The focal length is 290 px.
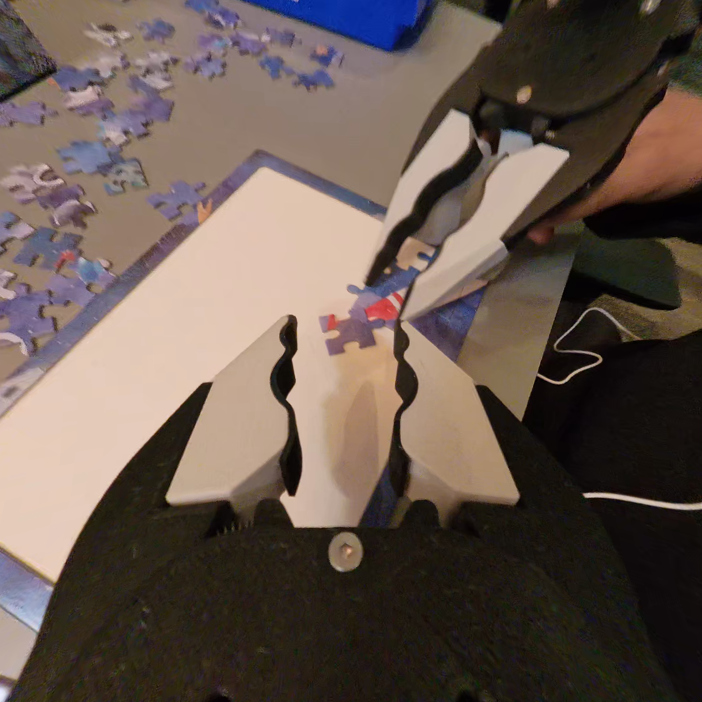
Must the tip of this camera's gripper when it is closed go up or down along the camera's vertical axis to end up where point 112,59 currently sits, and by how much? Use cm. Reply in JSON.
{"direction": "up", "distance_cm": 25.3}

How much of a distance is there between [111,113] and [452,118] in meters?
0.28

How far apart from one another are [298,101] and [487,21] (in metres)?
0.31

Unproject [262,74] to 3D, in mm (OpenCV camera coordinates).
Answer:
(-86, -269, 287)

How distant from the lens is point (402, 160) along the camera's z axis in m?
0.26

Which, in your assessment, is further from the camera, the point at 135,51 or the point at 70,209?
the point at 135,51

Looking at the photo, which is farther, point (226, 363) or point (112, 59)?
point (112, 59)

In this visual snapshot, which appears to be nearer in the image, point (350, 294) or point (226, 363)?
point (226, 363)

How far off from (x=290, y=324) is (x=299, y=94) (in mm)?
282

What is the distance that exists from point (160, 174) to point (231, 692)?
0.29 m

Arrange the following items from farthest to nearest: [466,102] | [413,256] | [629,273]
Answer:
[629,273] → [413,256] → [466,102]

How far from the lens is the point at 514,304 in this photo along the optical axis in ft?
0.70

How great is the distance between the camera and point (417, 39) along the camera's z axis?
343 mm

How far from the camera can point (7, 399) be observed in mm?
155

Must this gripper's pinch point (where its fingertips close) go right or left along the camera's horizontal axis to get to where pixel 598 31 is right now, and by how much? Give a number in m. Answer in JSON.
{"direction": "right", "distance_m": 0.099}

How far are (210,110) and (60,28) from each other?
17.9cm

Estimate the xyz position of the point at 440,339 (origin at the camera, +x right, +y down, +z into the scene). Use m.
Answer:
(0.060, -0.007, 0.197)

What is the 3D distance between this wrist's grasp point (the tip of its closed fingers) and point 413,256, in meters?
0.10

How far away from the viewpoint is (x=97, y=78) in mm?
255

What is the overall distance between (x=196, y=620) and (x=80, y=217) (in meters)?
0.26

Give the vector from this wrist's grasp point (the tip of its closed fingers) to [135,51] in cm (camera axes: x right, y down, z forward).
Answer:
(-20.5, -27.2, 12.8)

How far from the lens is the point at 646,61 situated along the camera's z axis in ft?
0.35

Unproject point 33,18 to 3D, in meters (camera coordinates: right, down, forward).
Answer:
(-0.302, -0.316, 0.280)

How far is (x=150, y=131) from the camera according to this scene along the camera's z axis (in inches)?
9.56

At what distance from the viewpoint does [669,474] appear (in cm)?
12.9

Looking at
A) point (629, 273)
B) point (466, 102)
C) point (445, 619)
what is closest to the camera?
point (445, 619)

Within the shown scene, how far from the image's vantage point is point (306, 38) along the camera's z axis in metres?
0.32
